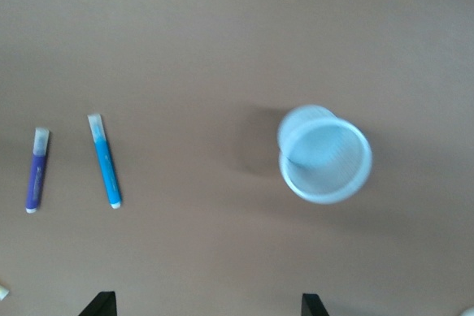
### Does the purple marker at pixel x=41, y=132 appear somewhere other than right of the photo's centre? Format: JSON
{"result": "yes"}

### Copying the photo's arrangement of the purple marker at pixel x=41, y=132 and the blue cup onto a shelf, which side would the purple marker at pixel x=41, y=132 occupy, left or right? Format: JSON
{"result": "left"}

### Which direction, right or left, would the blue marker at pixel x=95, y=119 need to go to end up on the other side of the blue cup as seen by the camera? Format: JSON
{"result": "right"}

